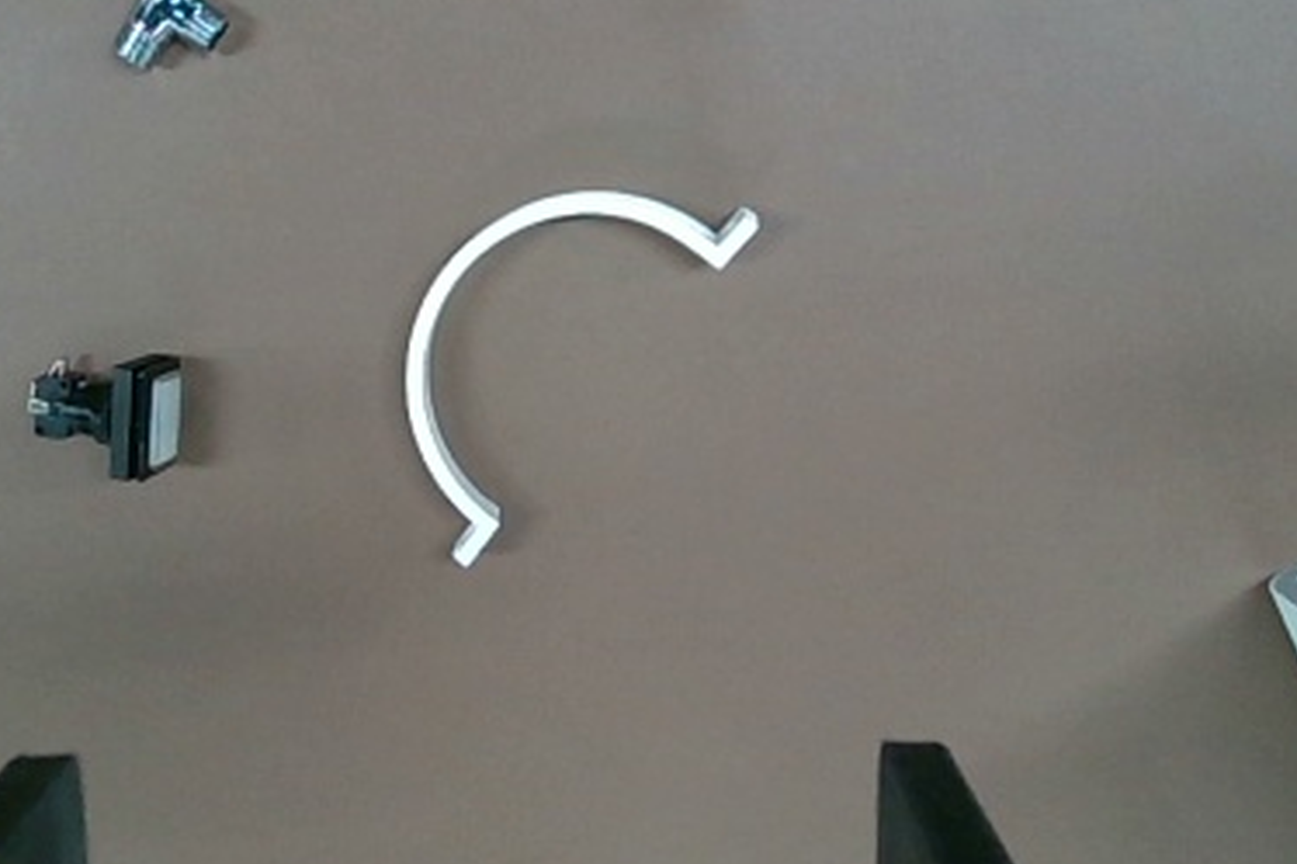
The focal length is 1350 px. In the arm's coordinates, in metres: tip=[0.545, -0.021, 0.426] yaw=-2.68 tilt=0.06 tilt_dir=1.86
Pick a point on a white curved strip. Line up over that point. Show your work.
White curved strip: at (587, 202)
Where the gripper would land: (559, 268)
Gap right in the picture ≈ 0.013 m
Gap up in the picture ≈ 0.029 m
Picture right, in the arm's axes = (cos(yaw), sin(yaw)) = (cos(-2.68), sin(-2.68)) = (-0.895, -0.445)
Picture up, in the arm's axes = (-sin(yaw), cos(yaw)) = (0.445, -0.895)
Move = gap right × picture right + gap up × picture up = 0.013 × (-0.895, -0.445) + 0.029 × (0.445, -0.895) = (0.001, -0.032) m
New position = tip + move = (0.545, -0.021) + (0.001, -0.032) = (0.546, -0.053) m
Distance to move = √(0.001² + (-0.032)²) = 0.032 m
Lined up already (within 0.02 m)? 0.032 ≥ 0.02, so no
